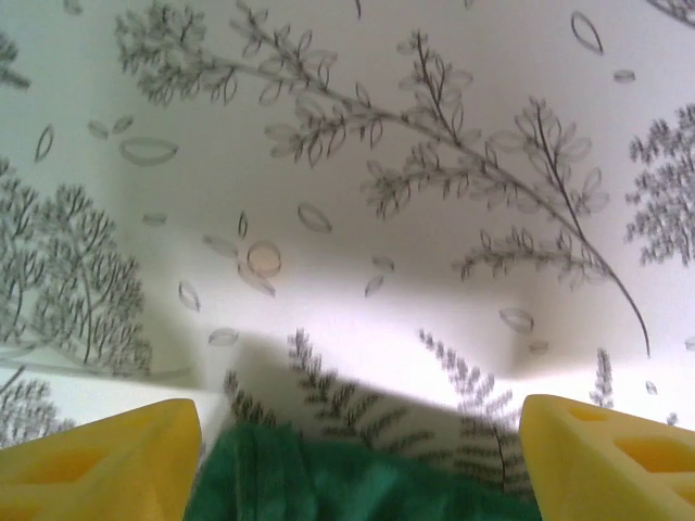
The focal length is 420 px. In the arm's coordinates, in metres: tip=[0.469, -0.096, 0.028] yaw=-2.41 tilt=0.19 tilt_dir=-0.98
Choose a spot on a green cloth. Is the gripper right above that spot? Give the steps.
Green cloth: pixel (264, 474)
Spot straight below the gripper: (358, 392)
Offset right in the image ≈ -0.023 m
Offset up in the image ≈ -0.015 m
Image right, in the arm's axes = (cos(yaw), sin(yaw)) = (cos(-2.41), sin(-2.41)) = (-0.744, -0.668)
Image up, in the arm's axes = (-sin(yaw), cos(yaw)) = (0.668, -0.744)
Move = offset right × image right + offset up × image up = -0.023 × (-0.744, -0.668) + (-0.015) × (0.668, -0.744) = (0.007, 0.027) m
Goal = tip + move = (0.469, -0.096) + (0.007, 0.027) = (0.476, -0.069) m
Length of the move = √(0.007² + 0.027²) = 0.028 m
Lined up (within 0.02 m)? 0.028 ≥ 0.02, so no
